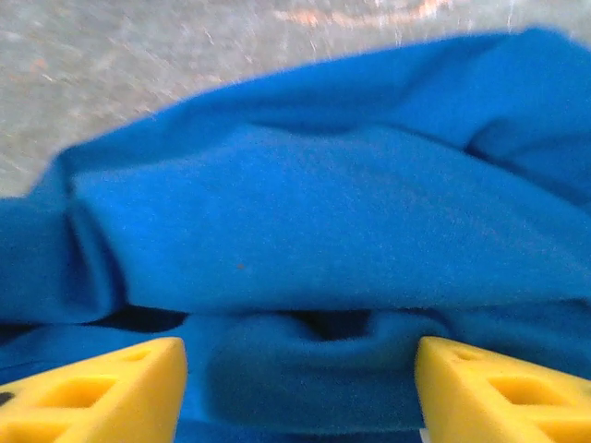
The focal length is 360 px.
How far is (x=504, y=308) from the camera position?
98 mm

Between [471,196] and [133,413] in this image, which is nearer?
[133,413]

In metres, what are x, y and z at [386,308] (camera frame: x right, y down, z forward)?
(0.023, 0.024, 0.096)

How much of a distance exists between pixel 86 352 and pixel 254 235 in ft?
0.28

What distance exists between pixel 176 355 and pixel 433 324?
0.07 m

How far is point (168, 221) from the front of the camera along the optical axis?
4.45 inches

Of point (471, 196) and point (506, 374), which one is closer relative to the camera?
point (506, 374)

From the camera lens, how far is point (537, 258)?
0.304ft

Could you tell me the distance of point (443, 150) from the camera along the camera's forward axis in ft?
0.39

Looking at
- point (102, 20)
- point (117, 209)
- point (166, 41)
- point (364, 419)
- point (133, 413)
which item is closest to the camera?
point (133, 413)

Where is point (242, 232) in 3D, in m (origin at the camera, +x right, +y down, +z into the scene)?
(-0.017, 0.004, 0.105)

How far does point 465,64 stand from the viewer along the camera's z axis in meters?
0.14

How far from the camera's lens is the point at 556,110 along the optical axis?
12.7 cm

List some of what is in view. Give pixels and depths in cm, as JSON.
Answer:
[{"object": "shirt", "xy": [305, 232], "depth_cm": 10.1}]

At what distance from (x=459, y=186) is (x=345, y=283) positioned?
0.151 feet

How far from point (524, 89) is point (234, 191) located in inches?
4.35

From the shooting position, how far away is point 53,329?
0.451ft

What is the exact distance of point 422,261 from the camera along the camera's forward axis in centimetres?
9.4
